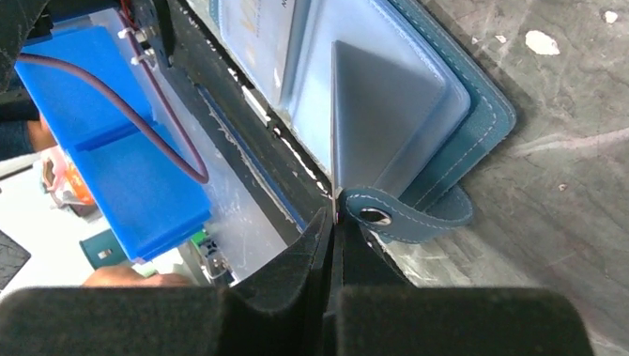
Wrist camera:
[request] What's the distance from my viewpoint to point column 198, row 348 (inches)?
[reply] 1.2 inches.
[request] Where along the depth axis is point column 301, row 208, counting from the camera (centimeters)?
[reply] 27.2 centimeters.
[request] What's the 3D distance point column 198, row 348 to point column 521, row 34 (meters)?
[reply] 0.094 meters.
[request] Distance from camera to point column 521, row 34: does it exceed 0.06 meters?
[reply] Yes.
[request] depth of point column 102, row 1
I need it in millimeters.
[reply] 352 millimeters.
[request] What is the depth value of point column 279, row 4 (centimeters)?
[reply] 15.4 centimeters.
